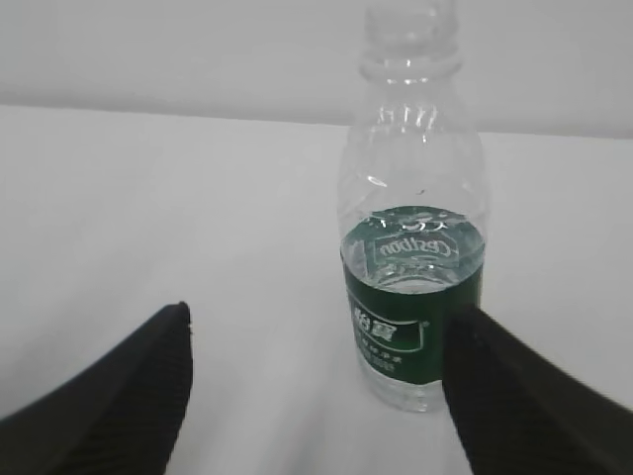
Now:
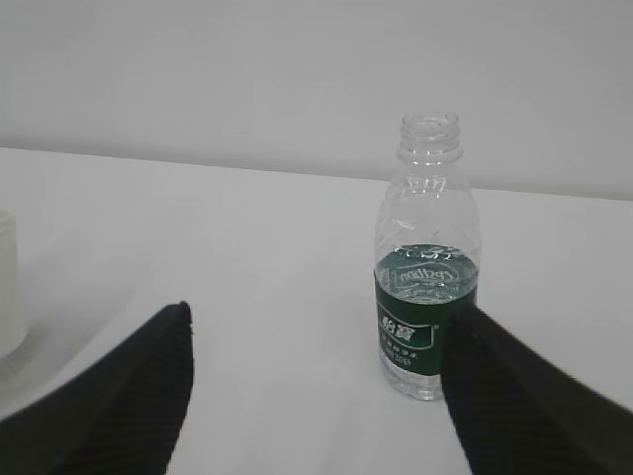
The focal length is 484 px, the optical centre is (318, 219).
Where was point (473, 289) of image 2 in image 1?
[478, 268]
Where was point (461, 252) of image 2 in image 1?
[459, 219]
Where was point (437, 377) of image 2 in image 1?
[434, 384]
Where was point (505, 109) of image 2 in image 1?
[517, 25]
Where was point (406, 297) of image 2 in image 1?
[385, 283]
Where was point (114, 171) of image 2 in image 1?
[57, 126]
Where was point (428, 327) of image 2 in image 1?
[415, 324]
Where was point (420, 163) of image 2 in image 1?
[397, 82]
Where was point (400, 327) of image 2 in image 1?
[376, 323]
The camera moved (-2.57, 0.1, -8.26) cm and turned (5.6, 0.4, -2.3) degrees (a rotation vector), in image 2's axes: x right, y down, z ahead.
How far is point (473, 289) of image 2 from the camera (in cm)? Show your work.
In image 1: (478, 268)
Lens distortion: small
Without the rotation = (478, 268) rotated by (-5.6, -0.4, 2.3) degrees = (474, 323)
Parallax in y = 323 - 289 = 34 px
Pixels from centre = 323 - 219 = 104 px
Depth = (focal length * move down - pixels from centre * move ahead) / parallax = (484 * 0.1 - 104 * (-8.26)) / 34 = (48.4 - (-859.04)) / 34 = 907.44 / 34 = 26.7 cm
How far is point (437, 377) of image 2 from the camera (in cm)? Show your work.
In image 1: (434, 384)
Lens distortion: small
Without the rotation = (434, 384) rotated by (-5.6, -0.4, 2.3) degrees = (427, 443)
Parallax in y = 443 - 377 = 66 px
Pixels from centre = 443 - 219 = 224 px
Depth = (focal length * move down - pixels from centre * move ahead) / parallax = (484 * 0.1 - 224 * (-8.26)) / 66 = (48.4 - (-1850.24)) / 66 = 1898.64 / 66 = 28.8 cm
